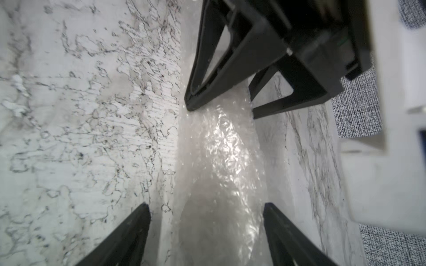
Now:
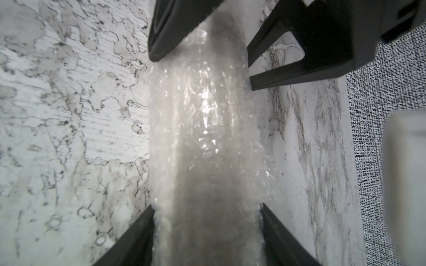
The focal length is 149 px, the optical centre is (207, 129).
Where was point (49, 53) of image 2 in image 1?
[137, 101]
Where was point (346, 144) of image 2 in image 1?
[335, 148]
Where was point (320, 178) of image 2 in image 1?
[317, 177]
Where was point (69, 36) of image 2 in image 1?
[146, 88]
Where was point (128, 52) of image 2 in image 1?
[179, 93]
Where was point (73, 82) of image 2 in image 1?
[151, 119]
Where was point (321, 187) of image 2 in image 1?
[319, 185]
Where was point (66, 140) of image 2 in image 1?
[151, 158]
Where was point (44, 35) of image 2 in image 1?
[133, 89]
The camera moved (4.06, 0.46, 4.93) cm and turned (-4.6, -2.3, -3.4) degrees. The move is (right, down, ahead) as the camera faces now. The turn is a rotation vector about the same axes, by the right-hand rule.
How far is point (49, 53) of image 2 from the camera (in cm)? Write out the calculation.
Same point in image 1: (137, 101)
Lens distortion: small, but non-square pixels can throw off triangulation
Estimated depth ≈ 9.4 cm
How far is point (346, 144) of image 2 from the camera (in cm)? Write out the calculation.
Same point in image 1: (335, 148)
Lens distortion: small
Corrected for the turn = (335, 148) rotated by (4.6, 2.3, 3.4) degrees = (343, 144)
Shift in x = 343 − 346 = -3 px, too small to triangulate
Estimated depth ≈ 34.6 cm
